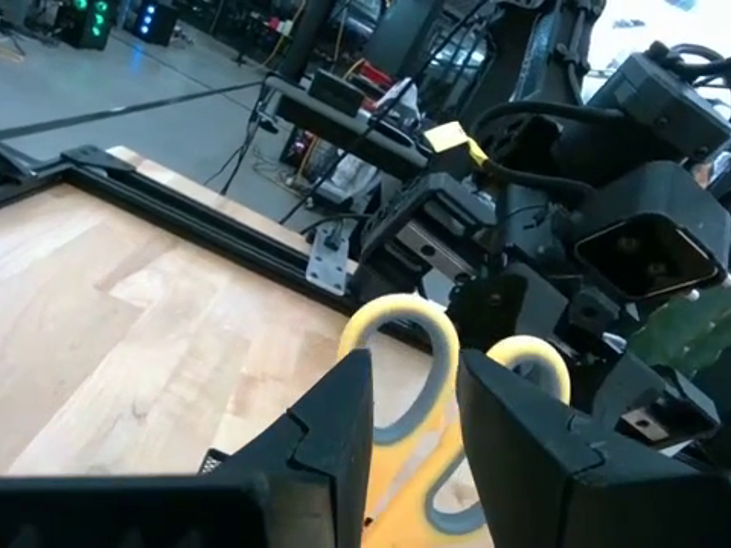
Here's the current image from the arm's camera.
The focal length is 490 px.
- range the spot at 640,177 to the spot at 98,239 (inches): 18.2
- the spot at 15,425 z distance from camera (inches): 10.9
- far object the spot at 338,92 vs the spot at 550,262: spot at 338,92
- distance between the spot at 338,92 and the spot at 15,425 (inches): 35.4
